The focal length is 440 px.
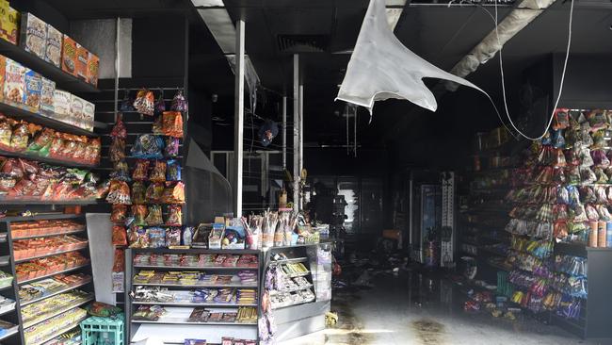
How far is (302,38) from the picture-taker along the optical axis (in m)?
5.46

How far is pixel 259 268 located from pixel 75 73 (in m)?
2.49

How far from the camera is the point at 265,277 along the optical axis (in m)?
4.20

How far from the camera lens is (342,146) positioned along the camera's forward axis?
1391 centimetres

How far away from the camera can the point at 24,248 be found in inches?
142

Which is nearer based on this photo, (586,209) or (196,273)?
(196,273)

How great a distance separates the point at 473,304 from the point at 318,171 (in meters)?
7.99

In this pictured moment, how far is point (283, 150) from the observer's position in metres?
7.80

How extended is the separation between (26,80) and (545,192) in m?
5.95

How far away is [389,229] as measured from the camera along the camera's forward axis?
1317cm

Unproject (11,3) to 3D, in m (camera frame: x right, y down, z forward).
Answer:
(-2.47, -1.42, 3.73)

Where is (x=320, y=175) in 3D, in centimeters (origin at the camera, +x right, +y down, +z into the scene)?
(46, 10, 1398)

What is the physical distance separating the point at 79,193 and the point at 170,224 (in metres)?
0.88

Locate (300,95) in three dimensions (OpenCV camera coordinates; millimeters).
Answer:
(-84, -1252, 7234)

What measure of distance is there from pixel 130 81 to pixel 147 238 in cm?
165

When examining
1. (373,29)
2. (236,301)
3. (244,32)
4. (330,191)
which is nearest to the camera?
(373,29)

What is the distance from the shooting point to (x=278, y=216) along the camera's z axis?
4.73 metres

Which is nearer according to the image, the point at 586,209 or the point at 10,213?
the point at 10,213

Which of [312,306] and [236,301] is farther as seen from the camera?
[312,306]

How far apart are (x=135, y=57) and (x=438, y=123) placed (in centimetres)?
710

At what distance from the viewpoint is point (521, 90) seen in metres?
6.48

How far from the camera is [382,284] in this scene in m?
8.20

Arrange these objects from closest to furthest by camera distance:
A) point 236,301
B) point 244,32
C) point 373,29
1. point 373,29
2. point 236,301
3. point 244,32
